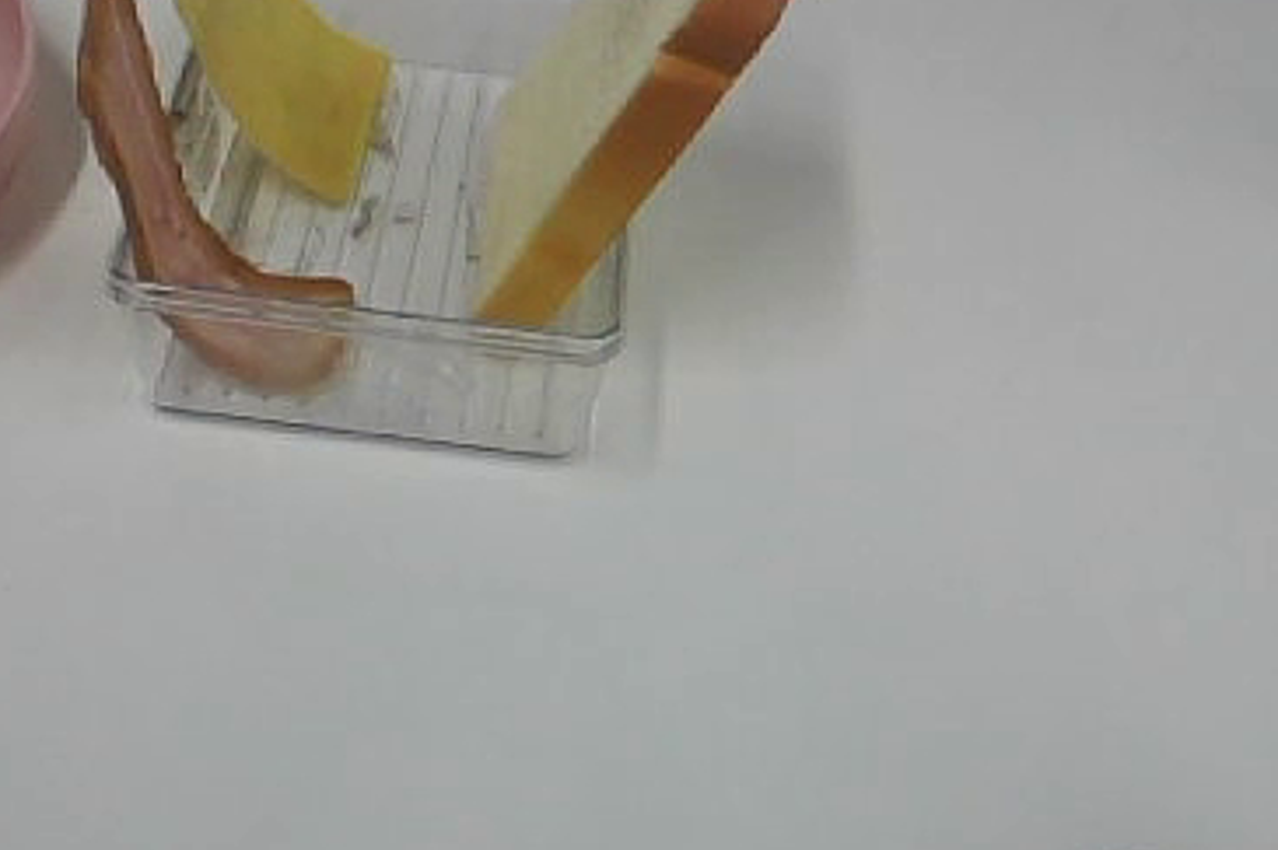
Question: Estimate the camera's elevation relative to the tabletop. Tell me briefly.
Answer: It's 13.8 inches up.

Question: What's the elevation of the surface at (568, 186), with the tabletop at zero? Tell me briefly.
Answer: It's 2.4 inches up.

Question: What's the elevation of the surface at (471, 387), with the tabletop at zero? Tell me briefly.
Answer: Its height is 0.9 inches.

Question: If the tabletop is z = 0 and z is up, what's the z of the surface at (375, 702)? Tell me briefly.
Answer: Its height is 0.0 inches.

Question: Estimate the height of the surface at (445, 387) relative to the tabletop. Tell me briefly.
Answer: It's 0.9 inches up.

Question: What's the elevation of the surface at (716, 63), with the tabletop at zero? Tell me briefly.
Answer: Its height is 4.0 inches.

